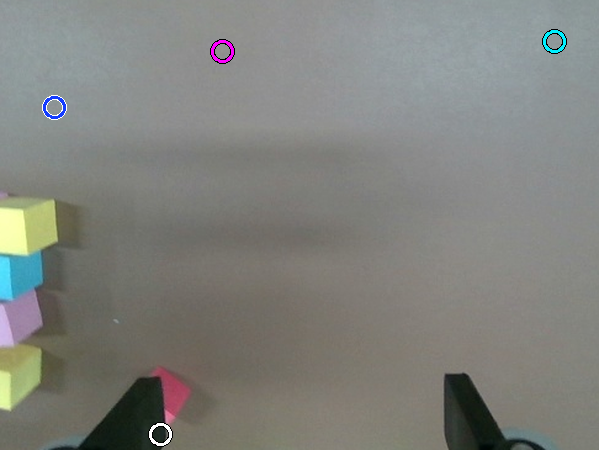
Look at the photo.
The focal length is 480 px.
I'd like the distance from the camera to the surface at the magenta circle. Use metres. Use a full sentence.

The distance from the camera to the surface at the magenta circle is 0.58 m.

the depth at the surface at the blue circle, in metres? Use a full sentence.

The camera sees the surface at the blue circle at a depth of 0.63 m.

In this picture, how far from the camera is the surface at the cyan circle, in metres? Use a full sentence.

The picture puts the surface at the cyan circle at a depth of 0.51 m.

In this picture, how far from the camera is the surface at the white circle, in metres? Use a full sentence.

The range from the camera to the surface at the white circle is 0.16 m.

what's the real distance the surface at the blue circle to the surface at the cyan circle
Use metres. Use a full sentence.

Measured in 3D, the distance from the surface at the blue circle to the surface at the cyan circle is 0.62 m.

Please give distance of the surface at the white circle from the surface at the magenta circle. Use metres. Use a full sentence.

The direct distance between the surface at the white circle and the surface at the magenta circle works out to 0.50 m.

